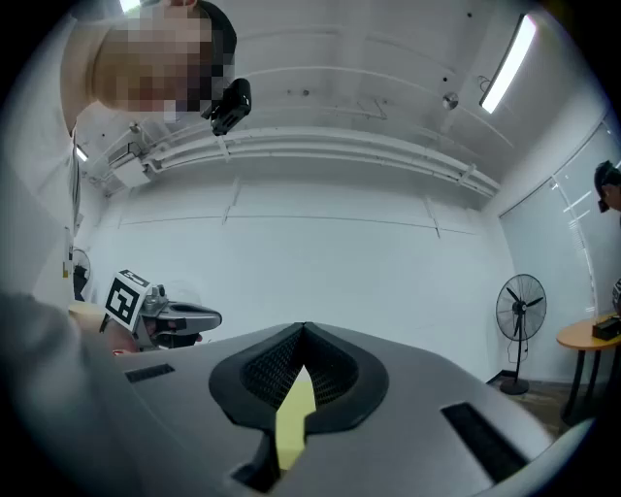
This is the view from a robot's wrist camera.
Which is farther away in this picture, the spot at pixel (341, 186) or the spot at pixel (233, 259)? the spot at pixel (341, 186)
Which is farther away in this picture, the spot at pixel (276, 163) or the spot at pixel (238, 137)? the spot at pixel (276, 163)
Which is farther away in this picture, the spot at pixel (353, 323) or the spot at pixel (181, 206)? the spot at pixel (181, 206)
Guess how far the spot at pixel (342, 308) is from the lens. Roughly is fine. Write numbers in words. one hundred twelve centimetres
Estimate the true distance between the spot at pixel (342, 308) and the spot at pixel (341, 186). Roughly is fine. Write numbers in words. one hundred thirty-one centimetres
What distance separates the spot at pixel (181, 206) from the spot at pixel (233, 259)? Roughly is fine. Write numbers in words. one hundred eighteen centimetres
